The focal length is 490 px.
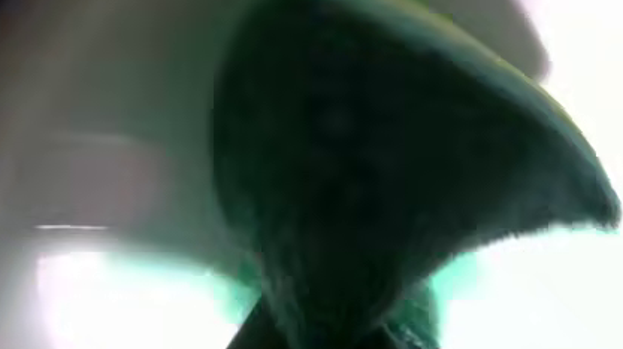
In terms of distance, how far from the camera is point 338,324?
7.6 cm

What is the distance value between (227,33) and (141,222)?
0.041 meters

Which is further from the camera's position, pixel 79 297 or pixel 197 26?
pixel 79 297

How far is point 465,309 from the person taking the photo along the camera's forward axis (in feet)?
0.394

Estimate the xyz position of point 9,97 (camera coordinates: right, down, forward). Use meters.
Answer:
(-0.049, -0.013, 0.078)

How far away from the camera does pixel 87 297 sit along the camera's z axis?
100 mm

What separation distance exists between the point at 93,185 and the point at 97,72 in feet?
0.072

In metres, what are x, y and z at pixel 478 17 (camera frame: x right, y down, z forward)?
(0.030, -0.029, 0.086)

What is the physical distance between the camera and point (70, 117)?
0.082m

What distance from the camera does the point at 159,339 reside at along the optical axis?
0.108 metres

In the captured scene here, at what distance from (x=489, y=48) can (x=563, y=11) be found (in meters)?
0.016

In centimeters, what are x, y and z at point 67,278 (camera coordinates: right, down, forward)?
(-4.8, 2.0, 9.7)

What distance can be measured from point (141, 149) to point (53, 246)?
27 millimetres

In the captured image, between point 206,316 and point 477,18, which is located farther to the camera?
point 206,316

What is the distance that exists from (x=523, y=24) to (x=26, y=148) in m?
0.092

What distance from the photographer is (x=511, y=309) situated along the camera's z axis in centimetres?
12.3

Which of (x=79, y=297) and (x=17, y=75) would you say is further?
(x=79, y=297)

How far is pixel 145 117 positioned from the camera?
0.278 ft

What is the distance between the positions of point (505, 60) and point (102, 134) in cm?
7.6

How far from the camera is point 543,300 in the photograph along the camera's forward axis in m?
0.124

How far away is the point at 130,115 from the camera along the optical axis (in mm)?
84
